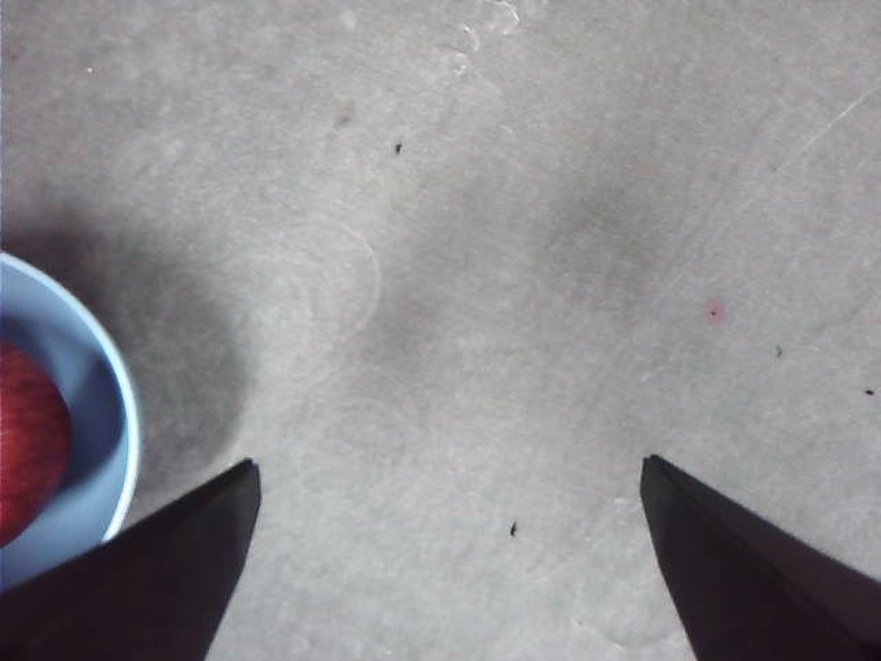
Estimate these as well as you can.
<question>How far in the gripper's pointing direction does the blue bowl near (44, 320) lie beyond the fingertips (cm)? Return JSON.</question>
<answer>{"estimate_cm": 9.4}</answer>
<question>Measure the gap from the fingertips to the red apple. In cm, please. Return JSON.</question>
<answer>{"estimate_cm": 14.0}</answer>
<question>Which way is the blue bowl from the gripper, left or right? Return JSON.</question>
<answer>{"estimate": "left"}</answer>
